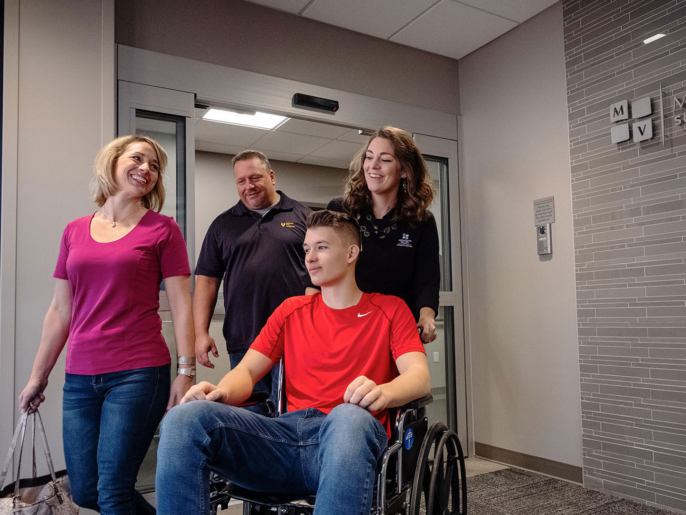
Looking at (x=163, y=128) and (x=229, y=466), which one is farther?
(x=163, y=128)

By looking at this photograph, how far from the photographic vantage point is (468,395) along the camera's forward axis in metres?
3.88

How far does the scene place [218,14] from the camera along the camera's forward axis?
326cm

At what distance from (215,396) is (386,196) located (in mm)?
974

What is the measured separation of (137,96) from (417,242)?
177cm

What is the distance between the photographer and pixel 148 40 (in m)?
3.03

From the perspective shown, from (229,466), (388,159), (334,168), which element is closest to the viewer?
(229,466)

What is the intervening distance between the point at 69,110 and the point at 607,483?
3.25m

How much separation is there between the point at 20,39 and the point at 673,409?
3460 mm

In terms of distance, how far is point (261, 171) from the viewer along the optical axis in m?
2.55

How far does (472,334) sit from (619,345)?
1180 millimetres

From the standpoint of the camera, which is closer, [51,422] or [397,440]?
[397,440]

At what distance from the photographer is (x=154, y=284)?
6.18 ft

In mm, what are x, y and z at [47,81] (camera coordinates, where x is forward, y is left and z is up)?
(2688, 1341, 804)

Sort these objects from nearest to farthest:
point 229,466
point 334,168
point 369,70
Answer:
point 229,466 → point 369,70 → point 334,168

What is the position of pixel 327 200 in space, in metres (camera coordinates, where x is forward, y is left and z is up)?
(5.43, 0.14, 0.54)

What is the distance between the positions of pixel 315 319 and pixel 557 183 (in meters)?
2.17

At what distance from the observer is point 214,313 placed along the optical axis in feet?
10.9

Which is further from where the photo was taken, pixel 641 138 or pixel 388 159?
pixel 641 138

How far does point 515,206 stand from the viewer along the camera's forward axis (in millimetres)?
3566

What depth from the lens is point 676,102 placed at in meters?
2.64

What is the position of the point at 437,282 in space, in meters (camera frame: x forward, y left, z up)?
(1.98, -0.33, -0.09)

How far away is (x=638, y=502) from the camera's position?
273 centimetres
